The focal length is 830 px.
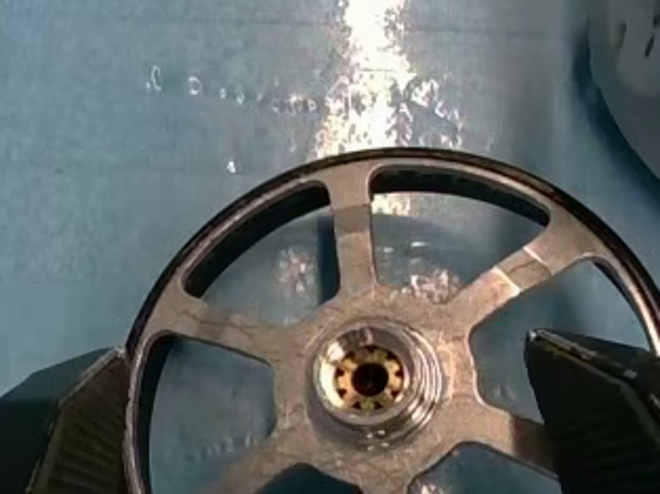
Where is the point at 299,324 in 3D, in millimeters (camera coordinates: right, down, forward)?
(-4, 11, 113)

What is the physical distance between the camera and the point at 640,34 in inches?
4.39

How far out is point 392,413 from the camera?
10.6 centimetres

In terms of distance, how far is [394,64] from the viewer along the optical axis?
0.531 feet

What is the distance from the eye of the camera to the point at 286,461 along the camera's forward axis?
0.342 feet

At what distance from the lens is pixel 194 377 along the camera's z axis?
0.459ft

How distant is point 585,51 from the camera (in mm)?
166

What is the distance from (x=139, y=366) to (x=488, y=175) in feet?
0.189

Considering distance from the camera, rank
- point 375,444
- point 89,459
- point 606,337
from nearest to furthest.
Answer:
point 89,459 → point 375,444 → point 606,337

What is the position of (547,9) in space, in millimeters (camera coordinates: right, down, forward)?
(43, -47, 169)

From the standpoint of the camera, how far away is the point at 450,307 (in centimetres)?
11.2

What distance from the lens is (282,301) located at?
141mm

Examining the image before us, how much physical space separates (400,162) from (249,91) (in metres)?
0.045

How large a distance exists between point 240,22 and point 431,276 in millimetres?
63

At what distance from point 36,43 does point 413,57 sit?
74 millimetres

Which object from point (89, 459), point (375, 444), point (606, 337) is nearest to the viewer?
point (89, 459)

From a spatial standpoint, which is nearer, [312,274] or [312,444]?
[312,444]

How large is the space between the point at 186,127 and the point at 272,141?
17 millimetres

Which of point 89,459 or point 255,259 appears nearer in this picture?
point 89,459

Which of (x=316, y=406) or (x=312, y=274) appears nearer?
(x=316, y=406)

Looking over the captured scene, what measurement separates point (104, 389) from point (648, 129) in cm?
9.6

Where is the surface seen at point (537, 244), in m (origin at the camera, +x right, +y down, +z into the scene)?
(0.028, 0.000, 0.117)

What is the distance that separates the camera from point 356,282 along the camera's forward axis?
0.115 meters
